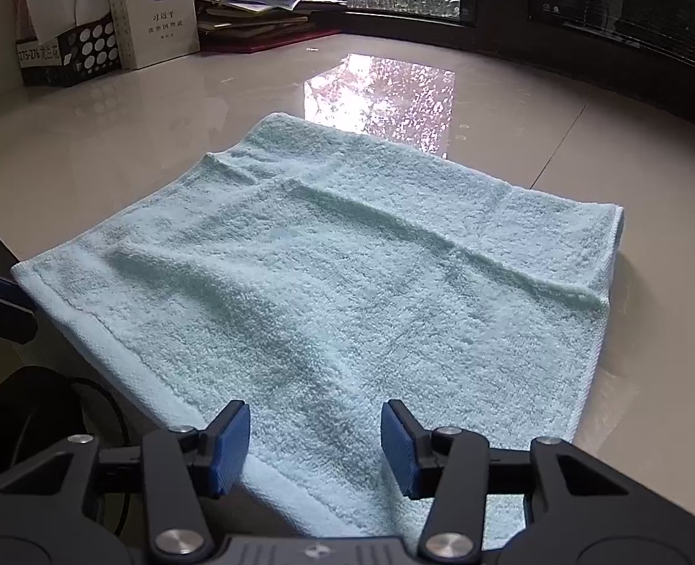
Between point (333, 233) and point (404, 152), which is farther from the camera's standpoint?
point (404, 152)

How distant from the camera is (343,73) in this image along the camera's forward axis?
0.626 m

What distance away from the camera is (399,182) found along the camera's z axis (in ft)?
1.095

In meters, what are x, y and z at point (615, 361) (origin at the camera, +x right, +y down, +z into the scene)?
(0.141, 0.039, 0.209)

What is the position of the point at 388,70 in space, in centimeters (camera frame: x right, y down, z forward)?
(6.6, -32.2, 64.6)

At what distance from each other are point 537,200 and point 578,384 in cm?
16.0

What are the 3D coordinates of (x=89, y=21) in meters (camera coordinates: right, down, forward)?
(-0.466, -0.495, 0.654)

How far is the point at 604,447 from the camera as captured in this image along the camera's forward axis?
6.69 inches

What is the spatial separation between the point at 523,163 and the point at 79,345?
382mm

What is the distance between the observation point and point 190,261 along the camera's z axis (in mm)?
251

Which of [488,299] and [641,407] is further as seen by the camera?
[488,299]

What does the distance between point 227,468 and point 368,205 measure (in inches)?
8.83

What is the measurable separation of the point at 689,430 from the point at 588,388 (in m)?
0.065

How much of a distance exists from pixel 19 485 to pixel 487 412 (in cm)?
17.1

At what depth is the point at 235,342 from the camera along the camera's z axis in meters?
0.214

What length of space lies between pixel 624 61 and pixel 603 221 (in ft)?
2.014

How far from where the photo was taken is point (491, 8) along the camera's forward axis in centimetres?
73.3

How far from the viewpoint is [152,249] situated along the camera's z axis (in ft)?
0.869

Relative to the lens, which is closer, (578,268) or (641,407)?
(641,407)

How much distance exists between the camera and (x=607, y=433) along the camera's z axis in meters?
0.175

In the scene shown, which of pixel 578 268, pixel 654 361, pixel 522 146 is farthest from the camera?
pixel 522 146

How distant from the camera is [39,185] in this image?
0.364 meters

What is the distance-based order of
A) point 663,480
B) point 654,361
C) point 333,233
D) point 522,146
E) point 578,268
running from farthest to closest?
1. point 522,146
2. point 333,233
3. point 578,268
4. point 654,361
5. point 663,480
